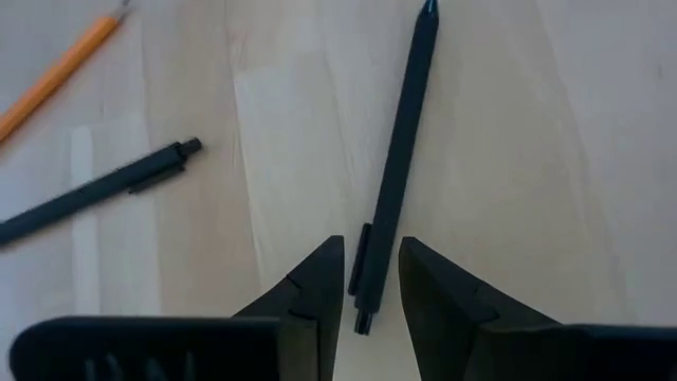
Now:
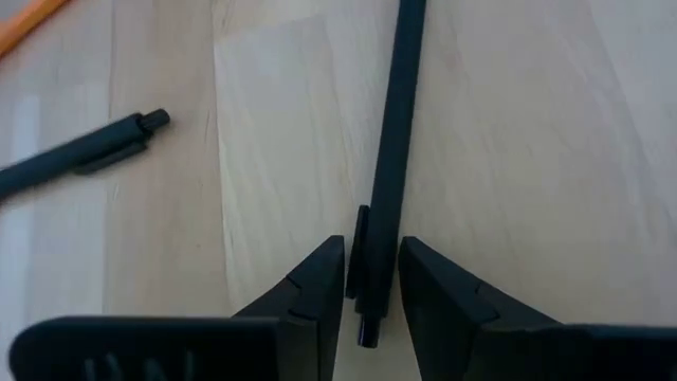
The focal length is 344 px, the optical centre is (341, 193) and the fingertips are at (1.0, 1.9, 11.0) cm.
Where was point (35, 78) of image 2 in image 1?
[83, 112]
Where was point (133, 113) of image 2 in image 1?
[174, 142]
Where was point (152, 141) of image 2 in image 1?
[188, 164]
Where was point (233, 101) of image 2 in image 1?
[253, 129]
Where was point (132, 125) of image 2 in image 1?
[173, 152]
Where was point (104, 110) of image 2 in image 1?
[145, 139]
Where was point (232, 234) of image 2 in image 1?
[260, 239]
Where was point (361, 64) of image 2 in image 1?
[359, 95]
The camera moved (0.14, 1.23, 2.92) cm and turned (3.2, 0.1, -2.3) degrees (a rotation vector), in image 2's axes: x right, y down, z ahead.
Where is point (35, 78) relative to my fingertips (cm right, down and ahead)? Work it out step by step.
In image 1: (83, 112)
Lens distortion: small
Without the rotation = (83, 112) rotated by (-3.2, -0.1, 2.3) degrees = (88, 122)
Parallax in x = 88 - 35 = 53 px
Pixels from centre = 88 - 341 = -253 px
Depth = (focal length · move right - pixels from centre · move ahead) / parallax = (344 · 0.14 - (-253) · 2.92) / 53 = (48.16 - (-738.76)) / 53 = 786.92 / 53 = 14.8 cm
Right of the camera ≈ -13.4 cm
Down from the camera ≈ -5.0 cm
Offset = (right, down, depth) - fingertips = (-13.4, -5.0, 14.8) - (1.0, 1.9, 11.0) = (-14.4, -6.9, 3.8) cm
Is that point where the fingertips would close? no
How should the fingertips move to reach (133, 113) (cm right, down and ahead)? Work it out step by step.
In image 1: (174, 142)
Lens distortion: small
Without the rotation = (174, 142) rotated by (-3.2, -0.1, 2.3) degrees = (176, 155)
Parallax in x = 176 - 133 = 43 px
Pixels from centre = 176 - 341 = -165 px
Depth = (focal length · move right - pixels from centre · move ahead) / parallax = (344 · 0.14 - (-165) · 2.92) / 43 = (48.16 - (-481.8)) / 43 = 529.96 / 43 = 12.3 cm
Right of the camera = (x - centre x) · depth / focal length = (133 - 341) · 12.3 / 344 = -7.4 cm
Down from the camera = (y - centre y) · depth / focal length = (113 - 193) · 12.3 / 344 = -2.9 cm
Offset = (right, down, depth) - fingertips = (-7.4, -2.9, 12.3) - (1.0, 1.9, 11.0) = (-8.4, -4.8, 1.3) cm
Is that point where the fingertips would close? no
